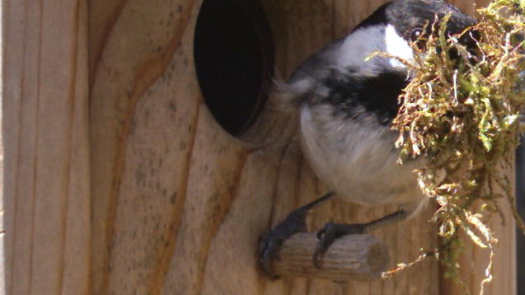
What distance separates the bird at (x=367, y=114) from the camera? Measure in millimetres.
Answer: 400mm.
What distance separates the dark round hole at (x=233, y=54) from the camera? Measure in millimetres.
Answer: 462mm.
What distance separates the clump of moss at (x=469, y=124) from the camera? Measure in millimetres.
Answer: 371mm.
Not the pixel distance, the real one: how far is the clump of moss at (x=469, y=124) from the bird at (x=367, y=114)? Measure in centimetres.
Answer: 3.5cm.
